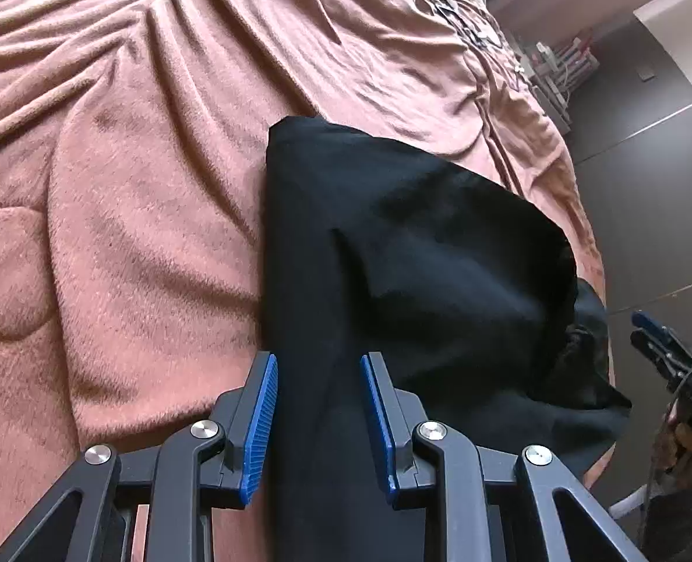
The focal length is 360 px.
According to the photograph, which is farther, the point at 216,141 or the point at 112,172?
the point at 216,141

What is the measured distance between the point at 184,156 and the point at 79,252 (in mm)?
69

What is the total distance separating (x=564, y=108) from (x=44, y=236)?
1803mm

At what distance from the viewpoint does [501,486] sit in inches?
2.63

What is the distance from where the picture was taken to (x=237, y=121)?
0.575ft

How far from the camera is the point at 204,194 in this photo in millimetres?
151

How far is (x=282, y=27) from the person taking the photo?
0.230 m

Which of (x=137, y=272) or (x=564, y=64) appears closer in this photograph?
(x=137, y=272)

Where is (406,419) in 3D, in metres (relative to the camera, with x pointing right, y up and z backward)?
(0.016, -0.035, -0.087)

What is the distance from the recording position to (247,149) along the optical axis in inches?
6.87

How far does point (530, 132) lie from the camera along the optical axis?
0.484m

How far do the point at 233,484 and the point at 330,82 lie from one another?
26.1 centimetres

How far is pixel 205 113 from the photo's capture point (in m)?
0.158

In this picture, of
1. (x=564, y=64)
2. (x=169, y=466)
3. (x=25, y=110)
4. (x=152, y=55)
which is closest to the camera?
(x=169, y=466)

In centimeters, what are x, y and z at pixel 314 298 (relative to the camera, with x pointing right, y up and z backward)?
(-1.4, -0.8, -15.6)

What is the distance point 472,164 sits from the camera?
342 millimetres

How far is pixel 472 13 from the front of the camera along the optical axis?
0.578 meters

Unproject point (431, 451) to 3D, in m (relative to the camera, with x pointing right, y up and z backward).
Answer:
(0.020, -0.039, -0.074)

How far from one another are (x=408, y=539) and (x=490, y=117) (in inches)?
18.31

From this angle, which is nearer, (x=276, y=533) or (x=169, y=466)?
(x=169, y=466)

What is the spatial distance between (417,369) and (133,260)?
147 millimetres

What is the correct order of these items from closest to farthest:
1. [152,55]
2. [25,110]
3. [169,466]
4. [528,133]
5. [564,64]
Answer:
[169,466] → [25,110] → [152,55] → [528,133] → [564,64]

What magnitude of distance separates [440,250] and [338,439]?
0.122m
